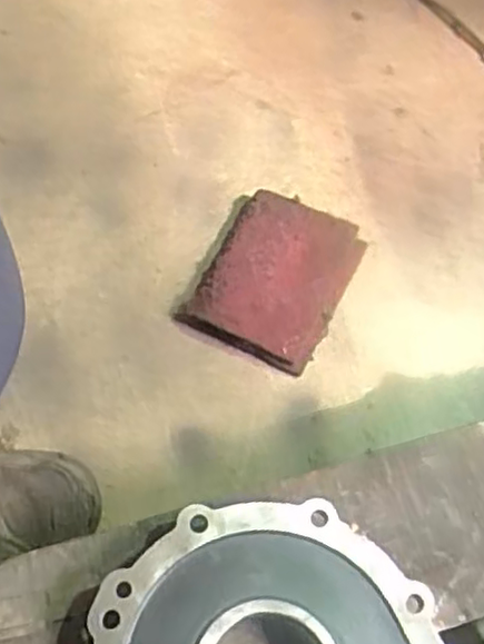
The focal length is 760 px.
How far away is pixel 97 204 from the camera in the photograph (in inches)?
29.12

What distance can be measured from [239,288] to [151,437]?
6.08 inches

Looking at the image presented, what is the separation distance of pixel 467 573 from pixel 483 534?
0.028 m

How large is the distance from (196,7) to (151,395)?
0.442 meters

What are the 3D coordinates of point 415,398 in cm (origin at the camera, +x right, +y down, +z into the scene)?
(15.5, 6.9, 67.2)

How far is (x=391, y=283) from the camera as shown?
0.707 m

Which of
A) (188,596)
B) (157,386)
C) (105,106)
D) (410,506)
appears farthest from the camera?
(105,106)

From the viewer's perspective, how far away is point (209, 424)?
65.6cm

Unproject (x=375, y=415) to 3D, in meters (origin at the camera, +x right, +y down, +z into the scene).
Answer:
(0.119, 0.083, 0.670)

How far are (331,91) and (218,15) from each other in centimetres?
15.2

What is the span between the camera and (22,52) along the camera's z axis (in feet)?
2.645

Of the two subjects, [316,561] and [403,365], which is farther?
[403,365]

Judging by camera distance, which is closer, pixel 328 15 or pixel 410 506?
pixel 410 506

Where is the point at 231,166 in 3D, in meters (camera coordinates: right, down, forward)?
(-0.010, -0.156, 0.767)

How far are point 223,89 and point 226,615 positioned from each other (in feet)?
1.806

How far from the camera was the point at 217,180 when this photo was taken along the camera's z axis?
76.2cm

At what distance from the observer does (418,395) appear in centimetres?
67.4

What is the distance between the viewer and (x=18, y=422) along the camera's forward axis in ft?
2.134

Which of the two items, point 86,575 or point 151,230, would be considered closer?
point 86,575

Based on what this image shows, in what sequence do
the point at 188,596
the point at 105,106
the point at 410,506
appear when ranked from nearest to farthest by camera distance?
the point at 188,596, the point at 410,506, the point at 105,106

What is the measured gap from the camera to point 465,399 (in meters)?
0.674

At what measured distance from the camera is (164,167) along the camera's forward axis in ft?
2.504

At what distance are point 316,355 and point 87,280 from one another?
0.733ft
